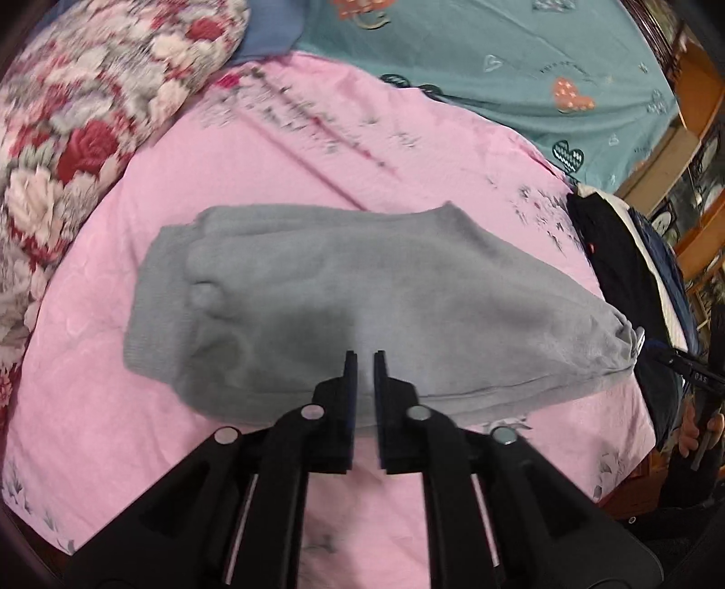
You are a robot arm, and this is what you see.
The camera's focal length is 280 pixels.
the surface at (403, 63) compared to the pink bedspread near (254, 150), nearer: the pink bedspread near (254, 150)
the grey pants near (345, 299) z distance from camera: 0.180m
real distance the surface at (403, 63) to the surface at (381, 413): 0.675m
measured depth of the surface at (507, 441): 0.061m
